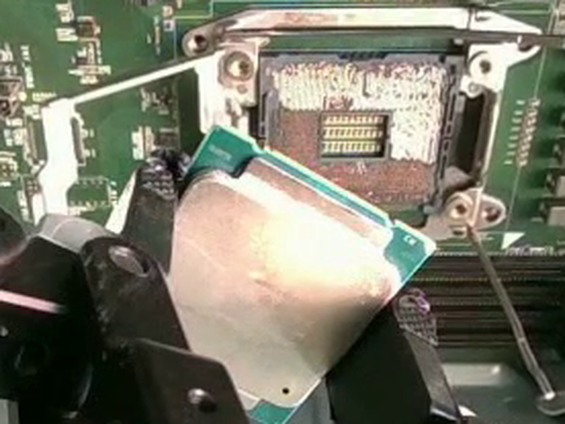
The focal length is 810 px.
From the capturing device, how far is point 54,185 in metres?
0.205

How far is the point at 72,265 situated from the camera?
11.4 cm

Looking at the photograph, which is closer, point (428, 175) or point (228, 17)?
point (228, 17)

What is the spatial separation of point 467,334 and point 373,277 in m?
0.165

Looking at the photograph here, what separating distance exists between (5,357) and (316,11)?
0.514ft

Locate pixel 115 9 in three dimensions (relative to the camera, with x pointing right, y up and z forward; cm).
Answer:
(-4.8, 5.7, 23.5)

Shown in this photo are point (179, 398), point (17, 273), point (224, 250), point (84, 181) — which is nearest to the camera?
point (179, 398)

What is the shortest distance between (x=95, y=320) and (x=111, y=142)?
0.161 m

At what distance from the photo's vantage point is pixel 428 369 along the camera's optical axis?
0.130 meters

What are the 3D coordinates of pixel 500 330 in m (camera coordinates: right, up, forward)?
(0.079, -0.043, 0.298)

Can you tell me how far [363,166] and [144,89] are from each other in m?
0.072

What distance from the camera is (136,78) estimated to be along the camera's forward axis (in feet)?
0.791

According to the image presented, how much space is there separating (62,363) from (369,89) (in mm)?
159

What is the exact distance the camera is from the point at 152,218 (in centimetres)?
13.2

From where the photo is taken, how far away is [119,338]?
9.6cm

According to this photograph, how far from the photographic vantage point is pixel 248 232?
0.141 meters

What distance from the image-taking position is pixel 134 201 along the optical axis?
0.437 feet

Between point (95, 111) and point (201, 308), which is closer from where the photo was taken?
point (201, 308)

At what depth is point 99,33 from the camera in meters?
0.239

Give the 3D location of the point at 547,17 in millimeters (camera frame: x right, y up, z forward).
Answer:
(74, 54, 243)

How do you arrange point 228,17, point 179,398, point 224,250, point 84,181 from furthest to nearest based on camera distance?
point 84,181 → point 228,17 → point 224,250 → point 179,398

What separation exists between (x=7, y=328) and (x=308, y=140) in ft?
0.524

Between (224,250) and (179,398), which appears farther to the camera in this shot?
(224,250)
